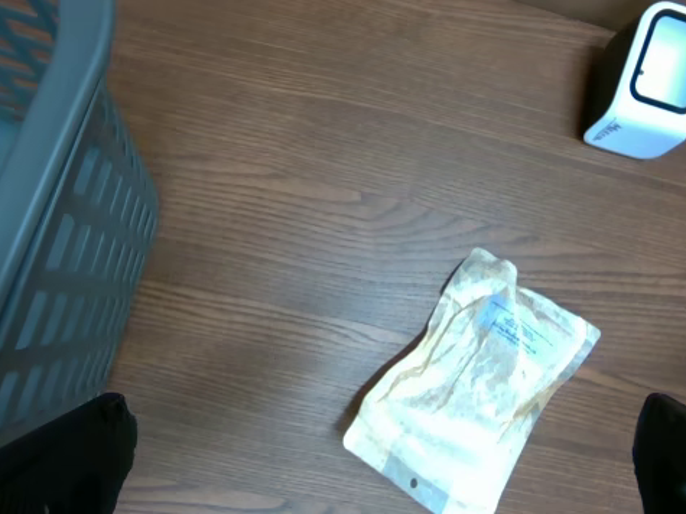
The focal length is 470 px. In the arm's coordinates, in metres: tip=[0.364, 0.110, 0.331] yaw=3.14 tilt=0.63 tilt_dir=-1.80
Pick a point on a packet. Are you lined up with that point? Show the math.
Packet: pixel (449, 413)
Going straight down, the gripper lands at: (299, 350)
Offset right in the image ≈ 0.132 m
Offset up in the image ≈ -0.054 m
Image right, in the arm's axes = (cos(yaw), sin(yaw)) = (cos(3.14), sin(3.14)) = (-1.000, 0.002)
Image up, in the arm's axes = (-sin(yaw), cos(yaw)) = (-0.002, -1.000)
Move = offset right × image right + offset up × image up = 0.132 × (-1.000, 0.002) + (-0.054) × (-0.002, -1.000) = (-0.132, 0.054) m
Target = tip + move = (0.364, 0.110) + (-0.132, 0.054) = (0.232, 0.164) m
Distance to move = √((-0.132)² + 0.054²) = 0.143 m
Lined up (within 0.02 m)? 0.143 ≥ 0.02, so no
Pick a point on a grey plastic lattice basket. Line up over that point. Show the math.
Grey plastic lattice basket: pixel (29, 204)
Going straight down, the gripper lands at: (299, 350)
Offset right in the image ≈ -0.104 m
Offset up in the image ≈ 0.060 m
Image right, in the arm's axes = (cos(yaw), sin(yaw)) = (cos(3.14), sin(3.14)) = (-1.000, 0.002)
Image up, in the arm's axes = (-sin(yaw), cos(yaw)) = (-0.002, -1.000)
Move = offset right × image right + offset up × image up = -0.104 × (-1.000, 0.002) + 0.060 × (-0.002, -1.000) = (0.104, -0.060) m
Target = tip + move = (0.364, 0.110) + (0.104, -0.060) = (0.468, 0.050) m
Distance to move = √(0.104² + (-0.060)²) = 0.120 m
Already lined up (within 0.02 m)? 0.120 ≥ 0.02, so no
